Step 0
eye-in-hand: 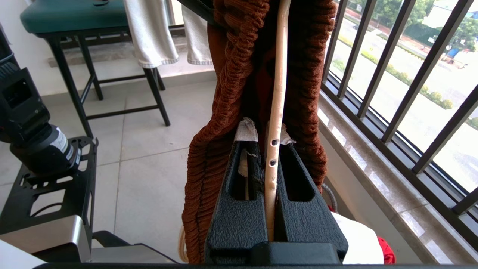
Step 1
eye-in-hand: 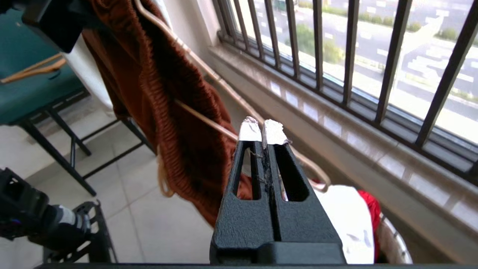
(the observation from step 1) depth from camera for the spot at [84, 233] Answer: It's 22.2 inches away.
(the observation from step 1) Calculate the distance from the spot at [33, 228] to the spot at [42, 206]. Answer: Just about 1.6 inches.
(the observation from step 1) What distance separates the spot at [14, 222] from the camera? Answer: Depth: 17.5 inches.
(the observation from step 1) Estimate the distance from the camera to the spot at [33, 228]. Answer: I'd say 18.7 inches.
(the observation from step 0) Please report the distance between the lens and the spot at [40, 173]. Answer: 18.9 inches from the camera.
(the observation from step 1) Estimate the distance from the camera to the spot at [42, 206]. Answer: I'd say 19.4 inches.
